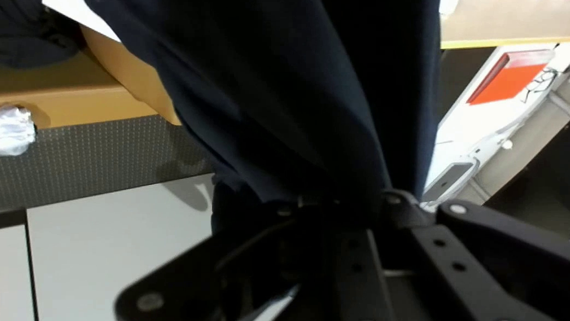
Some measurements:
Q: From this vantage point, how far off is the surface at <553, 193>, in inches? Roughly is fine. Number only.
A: 78
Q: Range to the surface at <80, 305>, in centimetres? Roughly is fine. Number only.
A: 179
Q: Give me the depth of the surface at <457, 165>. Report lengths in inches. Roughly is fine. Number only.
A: 87
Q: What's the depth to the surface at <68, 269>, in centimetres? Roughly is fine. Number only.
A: 187
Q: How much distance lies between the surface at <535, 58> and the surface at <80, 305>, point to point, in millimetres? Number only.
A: 2191
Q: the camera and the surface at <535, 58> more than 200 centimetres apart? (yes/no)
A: No
